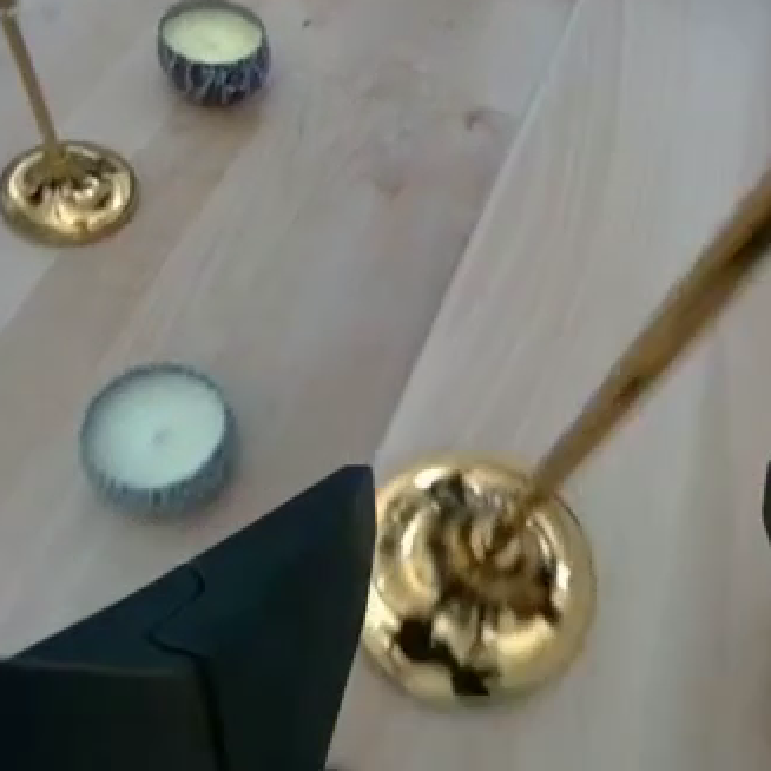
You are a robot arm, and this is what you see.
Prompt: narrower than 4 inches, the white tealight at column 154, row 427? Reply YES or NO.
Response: YES

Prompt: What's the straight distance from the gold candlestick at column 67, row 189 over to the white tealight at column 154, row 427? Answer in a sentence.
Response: The 3D distance between the gold candlestick at column 67, row 189 and the white tealight at column 154, row 427 comes to 6.1 inches.

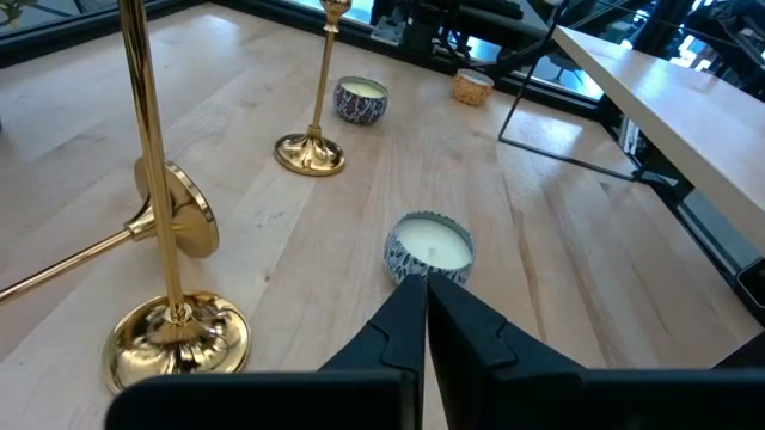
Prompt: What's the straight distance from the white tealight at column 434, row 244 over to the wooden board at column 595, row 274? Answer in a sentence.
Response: The 3D distance between the white tealight at column 434, row 244 and the wooden board at column 595, row 274 comes to 6.7 inches.

